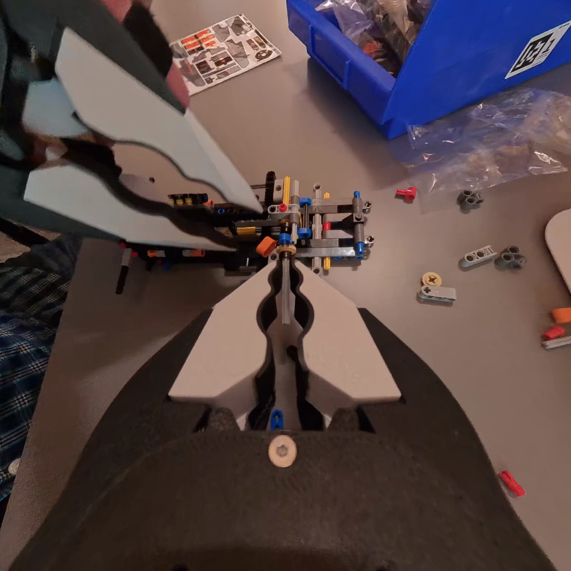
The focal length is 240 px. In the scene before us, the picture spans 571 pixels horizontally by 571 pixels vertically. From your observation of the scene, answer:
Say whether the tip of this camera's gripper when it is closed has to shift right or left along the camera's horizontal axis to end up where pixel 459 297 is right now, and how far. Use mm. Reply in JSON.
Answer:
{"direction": "right", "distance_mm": 122}

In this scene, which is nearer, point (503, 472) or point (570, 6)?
point (503, 472)

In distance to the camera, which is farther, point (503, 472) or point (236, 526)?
point (503, 472)

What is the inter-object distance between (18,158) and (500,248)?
281mm

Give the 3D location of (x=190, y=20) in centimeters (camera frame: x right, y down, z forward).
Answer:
(-15.3, -42.7, 38.6)

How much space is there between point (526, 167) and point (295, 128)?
0.21 m

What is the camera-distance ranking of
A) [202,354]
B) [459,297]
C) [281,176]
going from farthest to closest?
[281,176] → [459,297] → [202,354]

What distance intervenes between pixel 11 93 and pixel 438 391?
0.569 ft

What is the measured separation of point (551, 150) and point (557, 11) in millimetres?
97

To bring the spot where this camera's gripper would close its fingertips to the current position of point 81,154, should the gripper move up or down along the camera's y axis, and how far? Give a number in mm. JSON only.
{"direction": "up", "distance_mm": 47}

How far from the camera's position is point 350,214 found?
194 millimetres

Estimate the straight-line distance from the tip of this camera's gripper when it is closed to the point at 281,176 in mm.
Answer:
123

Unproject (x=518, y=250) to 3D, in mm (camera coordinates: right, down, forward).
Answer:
(163, -24, 168)

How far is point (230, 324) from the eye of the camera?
0.09 m

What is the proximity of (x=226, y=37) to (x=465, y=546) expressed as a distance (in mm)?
521

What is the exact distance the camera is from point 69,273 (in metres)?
0.32

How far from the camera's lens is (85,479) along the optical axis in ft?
0.16

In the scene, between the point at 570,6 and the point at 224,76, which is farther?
the point at 224,76

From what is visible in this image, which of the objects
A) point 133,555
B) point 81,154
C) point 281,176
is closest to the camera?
point 133,555

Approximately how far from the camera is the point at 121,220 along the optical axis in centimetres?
12.4

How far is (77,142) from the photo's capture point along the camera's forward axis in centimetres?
12.4

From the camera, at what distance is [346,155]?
0.767 feet

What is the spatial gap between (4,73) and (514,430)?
0.916 feet

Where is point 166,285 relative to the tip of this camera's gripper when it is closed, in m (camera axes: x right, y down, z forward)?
(-0.102, 0.015, 0.052)

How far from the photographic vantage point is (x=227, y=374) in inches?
2.72

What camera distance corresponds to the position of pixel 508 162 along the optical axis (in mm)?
194

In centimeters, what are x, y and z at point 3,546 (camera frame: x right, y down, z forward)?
(-17.4, 16.1, 14.7)
